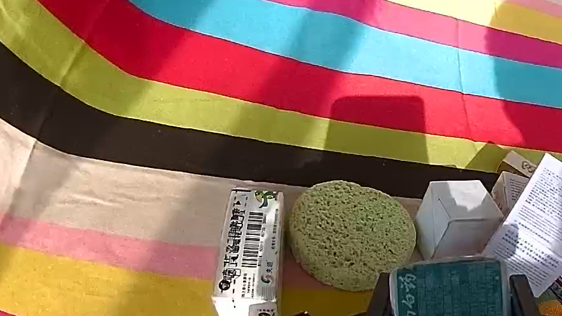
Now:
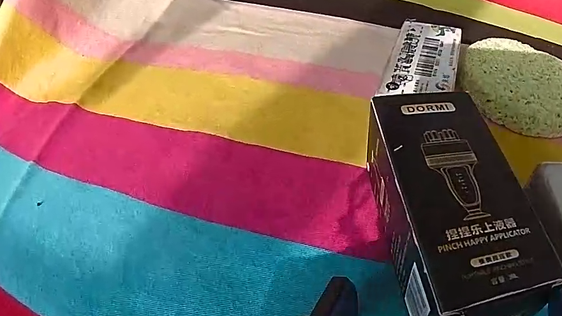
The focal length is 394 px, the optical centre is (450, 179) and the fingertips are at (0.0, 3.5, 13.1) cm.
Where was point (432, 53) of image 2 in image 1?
[256, 234]
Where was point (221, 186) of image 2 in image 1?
out of view
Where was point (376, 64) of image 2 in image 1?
[214, 235]
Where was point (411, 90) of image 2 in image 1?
[240, 289]
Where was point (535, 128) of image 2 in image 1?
[360, 286]
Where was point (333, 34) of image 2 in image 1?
[173, 197]
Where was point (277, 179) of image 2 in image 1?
out of view
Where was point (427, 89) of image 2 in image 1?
[253, 285]
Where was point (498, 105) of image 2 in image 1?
[323, 272]
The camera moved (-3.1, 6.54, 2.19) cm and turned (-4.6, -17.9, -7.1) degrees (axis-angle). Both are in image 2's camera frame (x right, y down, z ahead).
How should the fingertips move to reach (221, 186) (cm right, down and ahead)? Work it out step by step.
Same point in image 1: out of view, so can't triangulate
Estimated depth ≈ 13.9 cm
Right of the camera ≈ -9.2 cm
Down from the camera ≈ 0.3 cm
Offset = (right, down, depth) - fingertips = (-9.2, 0.3, 13.9) - (0.0, 3.5, 13.1) = (-9.2, -3.2, 0.8) cm
Between the fingers? no
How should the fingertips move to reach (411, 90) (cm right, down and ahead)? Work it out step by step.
Same point in image 1: (240, 289)
Lens distortion: too large to triangulate
Estimated depth ≈ 16.4 cm
Right of the camera = (x - centre x) · depth / focal length = (411 - 450) · 16.4 / 394 = -1.6 cm
Down from the camera = (y - centre y) · depth / focal length = (90 - 179) · 16.4 / 394 = -3.7 cm
Offset = (right, down, depth) - fingertips = (-1.6, -3.7, 16.4) - (0.0, 3.5, 13.1) = (-1.6, -7.2, 3.3) cm
Between the fingers? no
